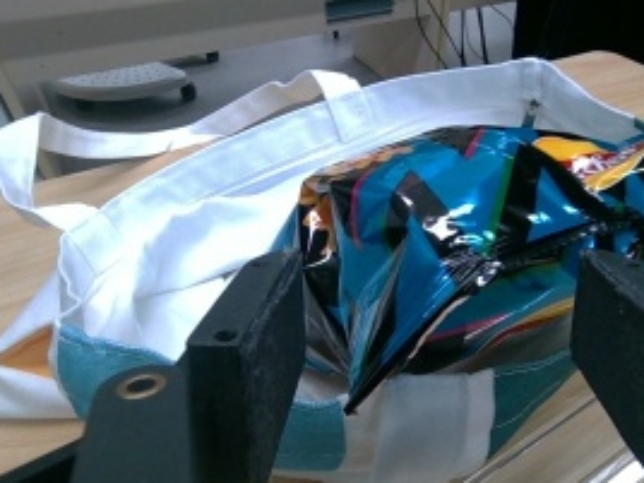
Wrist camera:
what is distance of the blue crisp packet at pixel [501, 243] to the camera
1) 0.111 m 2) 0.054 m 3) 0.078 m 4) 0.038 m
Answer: 1
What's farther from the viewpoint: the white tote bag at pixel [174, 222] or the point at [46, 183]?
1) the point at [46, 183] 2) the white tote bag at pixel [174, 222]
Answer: 1
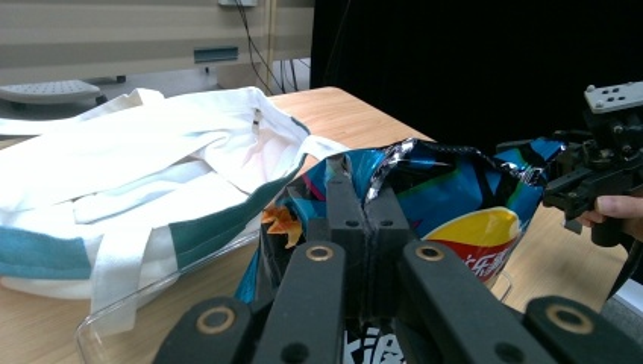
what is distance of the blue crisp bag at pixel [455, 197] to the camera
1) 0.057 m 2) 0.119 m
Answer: 2
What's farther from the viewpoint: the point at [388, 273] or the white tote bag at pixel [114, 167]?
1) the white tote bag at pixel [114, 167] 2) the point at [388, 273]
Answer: 1
